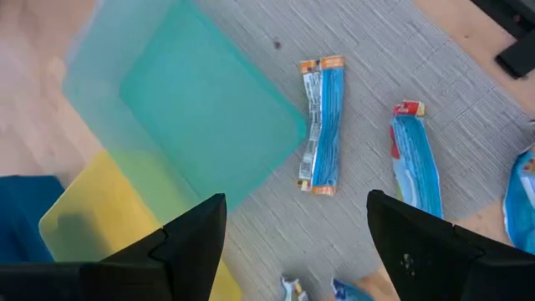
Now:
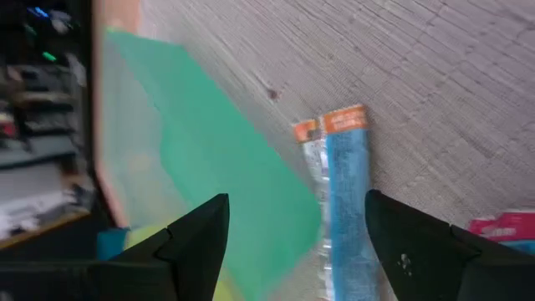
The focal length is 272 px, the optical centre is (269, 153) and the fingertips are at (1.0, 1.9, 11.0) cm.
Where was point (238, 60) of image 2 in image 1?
[250, 17]
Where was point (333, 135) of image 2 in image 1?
[326, 69]
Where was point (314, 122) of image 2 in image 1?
[313, 62]
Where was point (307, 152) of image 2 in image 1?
[305, 80]
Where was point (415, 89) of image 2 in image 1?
[371, 50]
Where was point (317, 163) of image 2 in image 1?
[312, 86]
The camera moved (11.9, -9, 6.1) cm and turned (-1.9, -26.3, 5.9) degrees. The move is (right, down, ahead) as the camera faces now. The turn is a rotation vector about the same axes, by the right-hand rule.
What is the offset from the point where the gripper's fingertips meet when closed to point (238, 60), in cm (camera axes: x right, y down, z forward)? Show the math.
Match in image 1: (250, 17)
Lens distortion: small
With the camera's turn undone = (250, 17) rotated by (1.9, 26.3, -5.9) degrees = (365, -8)
Disparity in x = 365 - 238 = 127 px
Pixels from centre = 365 - 269 = 96 px
Depth = (focal length × move right - pixels from centre × move ahead) / disparity = (272 × 11.9 - 96 × 6.1) / 127 = (3236.8 - 585.6) / 127 = 2651.2 / 127 = 20.9 cm
Right of the camera = (x - centre x) × depth / focal length = (238 - 269) × 20.9 / 272 = -2.4 cm
Down from the camera = (y - centre y) × depth / focal length = (60 - 153) × 20.9 / 272 = -7.1 cm
Offset = (right, down, depth) - fingertips = (-2.4, -7.1, 20.9) - (1.0, 1.9, 11.0) = (-3.4, -9.0, 9.9) cm
Would the fingertips close on that exact spot? no
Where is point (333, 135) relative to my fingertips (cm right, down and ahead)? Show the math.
Match in image 1: (326, 69)
Lens distortion: small
With the camera's turn undone = (326, 69) rotated by (1.9, 26.3, -5.9) degrees = (471, 23)
Disparity in x = 471 - 333 = 138 px
Pixels from centre = 471 - 269 = 202 px
Depth = (focal length × move right - pixels from centre × move ahead) / disparity = (272 × 11.9 - 202 × 6.1) / 138 = (3236.8 - 1232.2) / 138 = 2004.6 / 138 = 14.5 cm
Right of the camera = (x - centre x) × depth / focal length = (333 - 269) × 14.5 / 272 = 3.4 cm
Down from the camera = (y - centre y) × depth / focal length = (135 - 153) × 14.5 / 272 = -1.0 cm
Offset = (right, down, depth) - fingertips = (3.4, -1.0, 14.5) - (1.0, 1.9, 11.0) = (2.4, -2.9, 3.5) cm
Would the fingertips close on that exact spot? no
